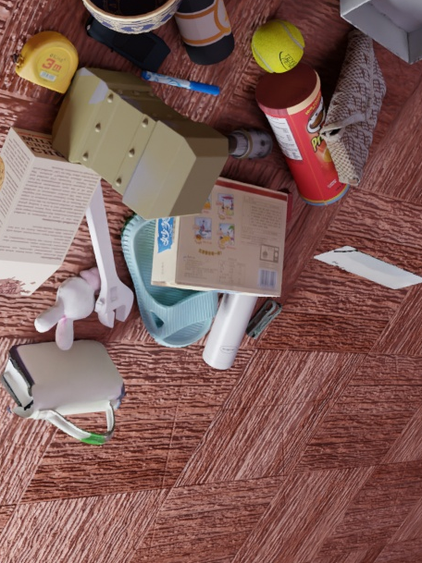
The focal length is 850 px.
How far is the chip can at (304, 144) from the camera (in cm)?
118.6
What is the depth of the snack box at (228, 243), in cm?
117.3
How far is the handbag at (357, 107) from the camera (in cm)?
117.1
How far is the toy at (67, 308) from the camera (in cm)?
114.8
